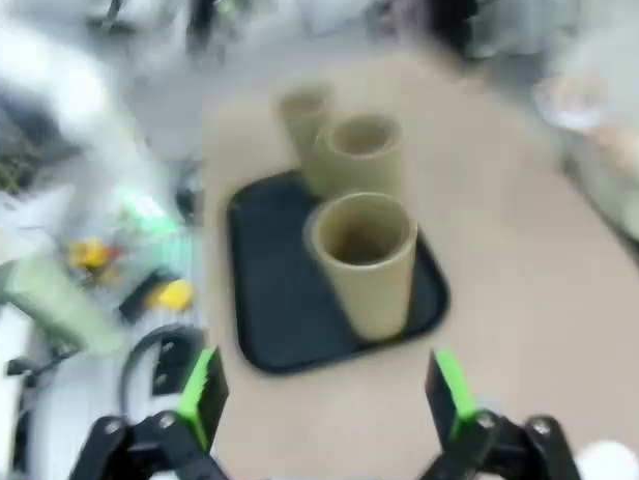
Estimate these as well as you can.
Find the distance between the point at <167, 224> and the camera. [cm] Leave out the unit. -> 82.5
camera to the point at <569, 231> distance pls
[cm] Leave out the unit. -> 45.0
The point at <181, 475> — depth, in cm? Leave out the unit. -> 7.1
